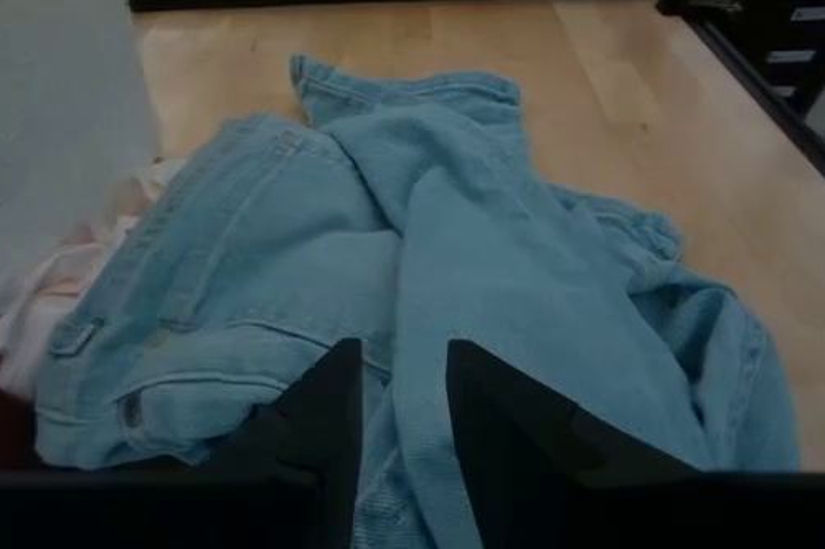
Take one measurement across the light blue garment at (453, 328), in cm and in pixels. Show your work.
True size ~ 26.8 cm
Edges: (139, 225), (795, 442)
Size in the image = sqrt((795 - 139)**2 + (442 - 225)**2) = 691 px
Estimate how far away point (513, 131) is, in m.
0.362
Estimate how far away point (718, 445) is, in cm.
17.7
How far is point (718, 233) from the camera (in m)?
0.316
